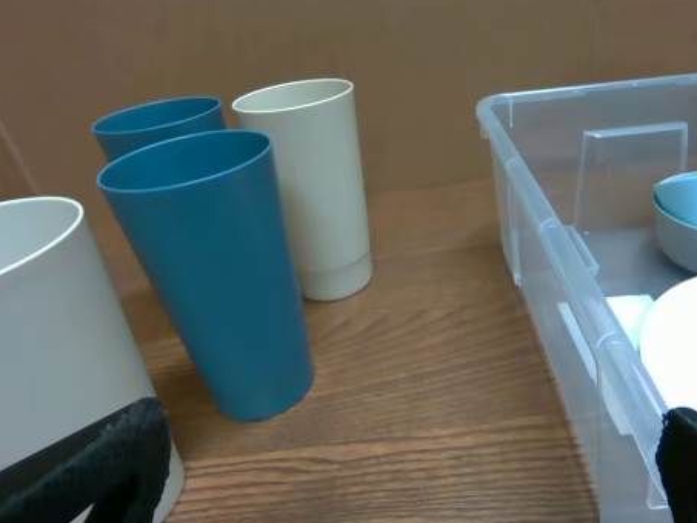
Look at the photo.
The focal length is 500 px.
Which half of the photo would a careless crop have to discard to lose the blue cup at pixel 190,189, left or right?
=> left
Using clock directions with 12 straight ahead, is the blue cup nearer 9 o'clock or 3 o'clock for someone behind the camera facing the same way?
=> 9 o'clock
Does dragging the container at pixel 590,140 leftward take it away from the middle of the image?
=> no
